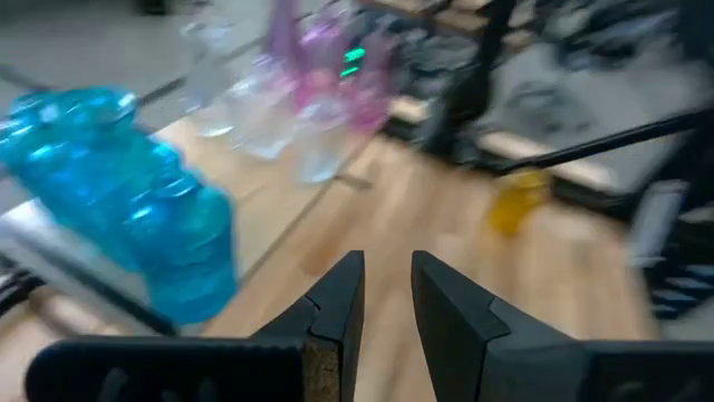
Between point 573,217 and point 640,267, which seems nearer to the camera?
point 640,267

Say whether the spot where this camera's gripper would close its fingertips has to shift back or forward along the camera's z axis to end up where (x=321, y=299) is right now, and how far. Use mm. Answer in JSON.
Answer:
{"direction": "back", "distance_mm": 37}

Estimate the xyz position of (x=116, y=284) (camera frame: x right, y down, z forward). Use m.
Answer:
(-0.159, 0.053, 0.235)

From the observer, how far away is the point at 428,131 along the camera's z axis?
0.751 metres

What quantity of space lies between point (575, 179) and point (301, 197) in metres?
0.631

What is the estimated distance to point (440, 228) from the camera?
588 mm

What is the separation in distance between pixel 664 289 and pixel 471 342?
0.891m

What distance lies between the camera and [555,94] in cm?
331.0

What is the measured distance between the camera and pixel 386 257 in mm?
524

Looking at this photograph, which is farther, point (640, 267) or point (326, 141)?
point (640, 267)

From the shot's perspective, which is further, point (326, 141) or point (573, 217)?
point (573, 217)

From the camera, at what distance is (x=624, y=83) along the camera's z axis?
148.06 inches

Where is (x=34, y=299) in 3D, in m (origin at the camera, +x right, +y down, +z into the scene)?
(-0.352, 0.103, 0.387)

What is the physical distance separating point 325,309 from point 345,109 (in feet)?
1.079

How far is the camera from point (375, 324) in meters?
0.444

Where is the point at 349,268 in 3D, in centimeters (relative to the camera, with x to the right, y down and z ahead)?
(-0.2, 1.6, 9.0)

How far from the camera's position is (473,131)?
27.74 inches

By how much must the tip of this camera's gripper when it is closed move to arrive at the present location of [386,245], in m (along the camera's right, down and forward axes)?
(0.030, 0.042, 0.431)

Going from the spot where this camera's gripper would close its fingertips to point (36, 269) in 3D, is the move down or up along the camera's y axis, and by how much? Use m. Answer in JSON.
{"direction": "down", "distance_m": 0.028}

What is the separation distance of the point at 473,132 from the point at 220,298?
59.0cm

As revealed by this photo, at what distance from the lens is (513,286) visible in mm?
528

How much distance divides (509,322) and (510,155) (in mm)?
758

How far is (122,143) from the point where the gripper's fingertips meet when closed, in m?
0.198

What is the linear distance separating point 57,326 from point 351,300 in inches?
17.57

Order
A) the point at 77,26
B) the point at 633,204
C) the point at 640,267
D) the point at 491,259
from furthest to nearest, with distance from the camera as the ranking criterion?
the point at 77,26
the point at 633,204
the point at 640,267
the point at 491,259

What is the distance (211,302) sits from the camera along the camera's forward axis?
25.3 cm

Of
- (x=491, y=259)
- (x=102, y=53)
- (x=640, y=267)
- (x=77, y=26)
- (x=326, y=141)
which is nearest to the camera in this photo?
(x=326, y=141)
